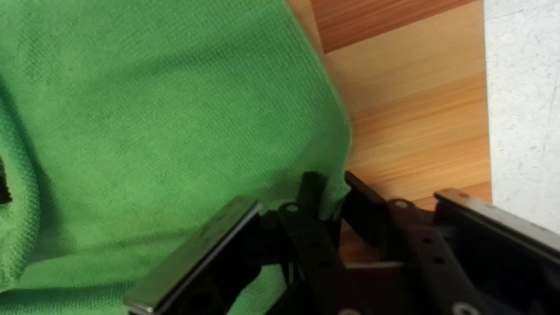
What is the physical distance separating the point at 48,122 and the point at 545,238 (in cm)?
20.7

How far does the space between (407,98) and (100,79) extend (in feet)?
0.46

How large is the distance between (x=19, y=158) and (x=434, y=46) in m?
0.20

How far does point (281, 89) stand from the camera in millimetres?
146

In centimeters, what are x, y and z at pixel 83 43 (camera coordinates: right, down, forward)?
(-8.5, -5.0, 13.9)

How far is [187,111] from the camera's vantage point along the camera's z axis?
0.15 m

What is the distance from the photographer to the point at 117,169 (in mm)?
165

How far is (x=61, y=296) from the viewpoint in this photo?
18.8 cm

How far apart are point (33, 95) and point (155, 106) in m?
0.06

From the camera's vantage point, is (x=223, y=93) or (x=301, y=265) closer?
(x=301, y=265)

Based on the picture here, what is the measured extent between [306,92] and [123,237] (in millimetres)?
131

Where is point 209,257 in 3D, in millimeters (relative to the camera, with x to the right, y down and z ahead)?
(-21, 30, 98)

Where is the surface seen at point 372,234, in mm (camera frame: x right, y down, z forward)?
(31, 25, 107)

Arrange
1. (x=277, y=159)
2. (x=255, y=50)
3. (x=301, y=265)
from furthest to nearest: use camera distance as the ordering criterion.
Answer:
(x=277, y=159), (x=255, y=50), (x=301, y=265)

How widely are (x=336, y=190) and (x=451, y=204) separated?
4.6 centimetres

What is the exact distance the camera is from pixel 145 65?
143mm

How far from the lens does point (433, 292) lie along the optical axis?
7.4 centimetres

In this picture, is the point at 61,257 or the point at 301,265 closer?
the point at 301,265

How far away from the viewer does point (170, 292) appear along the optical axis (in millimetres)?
84

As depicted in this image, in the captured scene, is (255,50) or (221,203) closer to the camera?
(255,50)

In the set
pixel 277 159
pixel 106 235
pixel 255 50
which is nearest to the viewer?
pixel 255 50

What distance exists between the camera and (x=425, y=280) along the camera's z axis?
0.08 m

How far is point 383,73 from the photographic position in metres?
0.15
